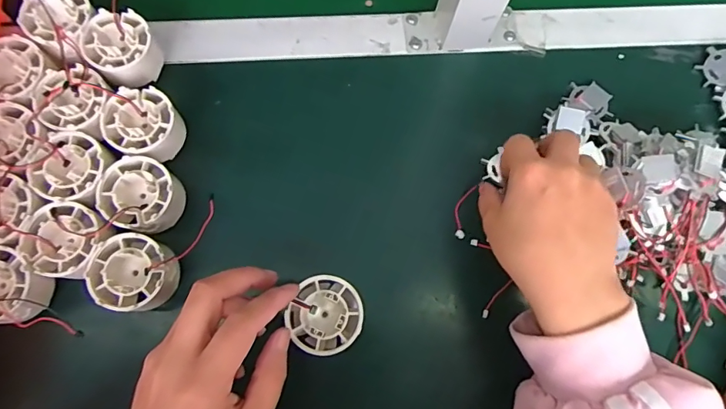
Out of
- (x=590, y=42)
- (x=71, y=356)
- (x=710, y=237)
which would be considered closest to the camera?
(x=710, y=237)

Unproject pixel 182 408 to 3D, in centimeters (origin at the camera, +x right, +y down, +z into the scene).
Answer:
(-8.8, 10.0, 22.7)

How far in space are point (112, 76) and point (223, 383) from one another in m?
0.260

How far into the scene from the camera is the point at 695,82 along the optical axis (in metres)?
0.412

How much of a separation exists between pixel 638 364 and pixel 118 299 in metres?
0.325

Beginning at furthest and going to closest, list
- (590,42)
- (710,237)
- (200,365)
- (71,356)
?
(590,42), (71,356), (710,237), (200,365)

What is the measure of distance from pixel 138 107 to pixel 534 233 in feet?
0.972

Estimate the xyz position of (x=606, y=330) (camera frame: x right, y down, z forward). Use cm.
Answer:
(13.2, 6.8, 24.9)

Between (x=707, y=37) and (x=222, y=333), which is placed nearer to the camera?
(x=222, y=333)

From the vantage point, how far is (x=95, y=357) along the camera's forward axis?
0.378 meters

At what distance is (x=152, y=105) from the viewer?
359 mm

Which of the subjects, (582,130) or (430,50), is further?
(430,50)

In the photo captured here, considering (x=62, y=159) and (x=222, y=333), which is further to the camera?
(x=62, y=159)

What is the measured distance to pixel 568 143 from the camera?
31.3cm

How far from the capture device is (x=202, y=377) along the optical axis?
23.0cm

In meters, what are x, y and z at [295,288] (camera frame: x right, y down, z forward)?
(-0.040, 0.050, 0.274)

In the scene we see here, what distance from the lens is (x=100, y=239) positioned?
0.323 m

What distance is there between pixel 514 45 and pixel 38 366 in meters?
0.469

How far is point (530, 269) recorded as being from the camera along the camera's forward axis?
27.2 cm

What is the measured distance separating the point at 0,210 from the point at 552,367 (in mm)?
373

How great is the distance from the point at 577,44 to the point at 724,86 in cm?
12.9

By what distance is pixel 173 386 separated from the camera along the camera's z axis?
0.230 metres

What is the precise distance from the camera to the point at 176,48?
0.406 m
